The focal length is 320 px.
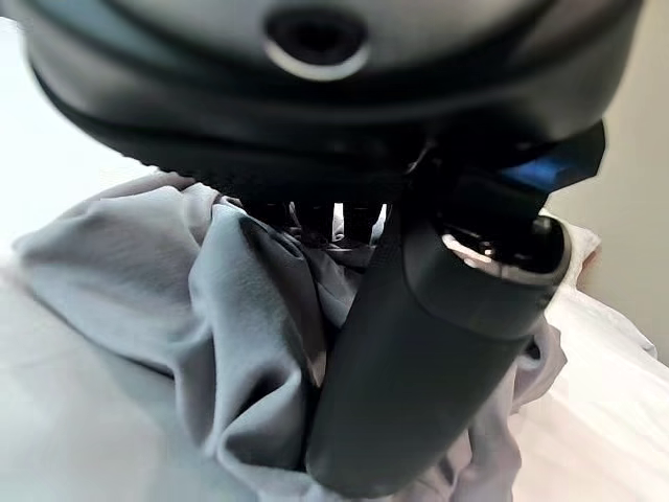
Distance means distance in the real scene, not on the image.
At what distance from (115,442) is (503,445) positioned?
0.177 meters

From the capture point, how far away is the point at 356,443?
90 millimetres

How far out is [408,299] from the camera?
0.069 meters

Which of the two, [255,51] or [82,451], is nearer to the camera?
[255,51]

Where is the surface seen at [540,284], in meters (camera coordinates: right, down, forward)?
(0.037, 0.004, 0.061)

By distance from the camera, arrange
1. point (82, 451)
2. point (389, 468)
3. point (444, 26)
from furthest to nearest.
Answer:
point (82, 451) → point (389, 468) → point (444, 26)

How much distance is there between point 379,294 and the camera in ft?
0.248

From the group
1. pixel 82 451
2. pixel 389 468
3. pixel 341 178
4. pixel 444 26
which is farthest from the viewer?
pixel 82 451

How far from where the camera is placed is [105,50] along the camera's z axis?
0.152ft

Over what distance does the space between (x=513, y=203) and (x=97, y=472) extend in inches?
7.34

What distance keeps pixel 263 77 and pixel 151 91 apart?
18mm

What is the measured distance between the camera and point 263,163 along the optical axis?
64 millimetres

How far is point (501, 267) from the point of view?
6.1cm

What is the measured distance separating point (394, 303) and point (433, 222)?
2.0 cm

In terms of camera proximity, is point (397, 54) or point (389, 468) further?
point (389, 468)

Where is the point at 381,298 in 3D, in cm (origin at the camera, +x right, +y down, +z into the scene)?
(0.7, 0.8, 7.5)

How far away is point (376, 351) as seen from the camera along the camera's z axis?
7.7 centimetres

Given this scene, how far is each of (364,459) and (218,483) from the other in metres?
0.083

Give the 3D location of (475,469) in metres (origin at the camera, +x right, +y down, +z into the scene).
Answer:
(0.058, 0.095, 0.147)

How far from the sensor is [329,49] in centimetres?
4.7

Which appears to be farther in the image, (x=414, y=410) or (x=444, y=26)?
(x=414, y=410)

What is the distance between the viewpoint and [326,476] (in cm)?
10.1
